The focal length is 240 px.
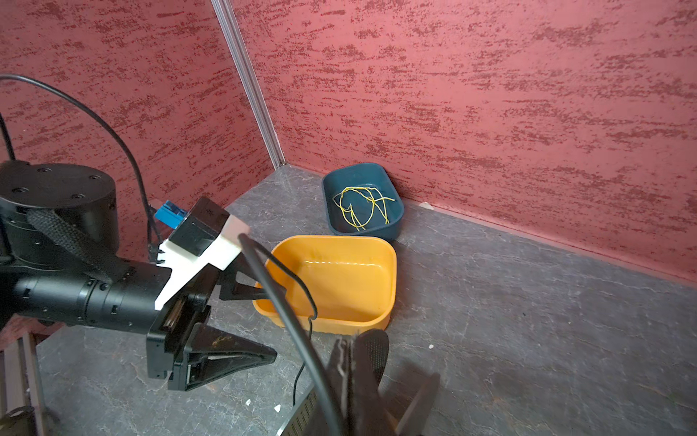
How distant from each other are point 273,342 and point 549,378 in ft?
1.333

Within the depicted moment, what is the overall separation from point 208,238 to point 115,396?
447 millimetres

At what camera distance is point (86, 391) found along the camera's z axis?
41.9 centimetres

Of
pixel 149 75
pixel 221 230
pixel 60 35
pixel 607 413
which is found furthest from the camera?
pixel 149 75

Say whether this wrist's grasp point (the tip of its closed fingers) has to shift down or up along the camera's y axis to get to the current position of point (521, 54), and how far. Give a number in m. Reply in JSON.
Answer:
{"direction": "up", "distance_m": 0.265}

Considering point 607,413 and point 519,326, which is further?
point 519,326

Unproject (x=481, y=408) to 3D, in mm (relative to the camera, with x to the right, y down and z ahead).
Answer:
(177, 237, 314)

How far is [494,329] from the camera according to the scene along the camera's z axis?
1.242ft

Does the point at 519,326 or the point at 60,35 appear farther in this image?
the point at 60,35

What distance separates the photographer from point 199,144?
0.707 m

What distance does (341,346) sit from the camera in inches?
3.33

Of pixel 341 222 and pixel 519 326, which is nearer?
pixel 519 326

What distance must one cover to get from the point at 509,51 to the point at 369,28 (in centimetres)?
24.6

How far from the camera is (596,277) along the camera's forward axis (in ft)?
1.333

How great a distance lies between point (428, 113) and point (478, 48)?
0.128 metres

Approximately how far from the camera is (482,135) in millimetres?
453

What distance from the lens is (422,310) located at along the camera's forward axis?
1.375 ft

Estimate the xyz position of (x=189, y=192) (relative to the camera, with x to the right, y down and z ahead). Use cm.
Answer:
(-45.5, -5.2, 71.9)

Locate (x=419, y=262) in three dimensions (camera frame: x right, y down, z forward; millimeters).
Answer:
(149, 96, 489)

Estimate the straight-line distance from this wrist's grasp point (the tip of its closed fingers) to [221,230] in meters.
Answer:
0.132

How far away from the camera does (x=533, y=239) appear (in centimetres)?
48.0

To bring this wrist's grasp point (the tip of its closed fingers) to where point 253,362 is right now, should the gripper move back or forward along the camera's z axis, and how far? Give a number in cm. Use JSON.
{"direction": "forward", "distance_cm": 13.3}

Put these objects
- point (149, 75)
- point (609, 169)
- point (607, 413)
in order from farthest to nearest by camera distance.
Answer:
point (149, 75)
point (609, 169)
point (607, 413)

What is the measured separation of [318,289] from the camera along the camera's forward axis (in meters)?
0.480

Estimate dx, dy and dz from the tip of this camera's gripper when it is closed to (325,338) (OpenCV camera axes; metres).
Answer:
(-0.031, 0.150, 0.319)

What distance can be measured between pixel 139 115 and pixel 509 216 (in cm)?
86.8

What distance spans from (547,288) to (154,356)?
0.536 metres
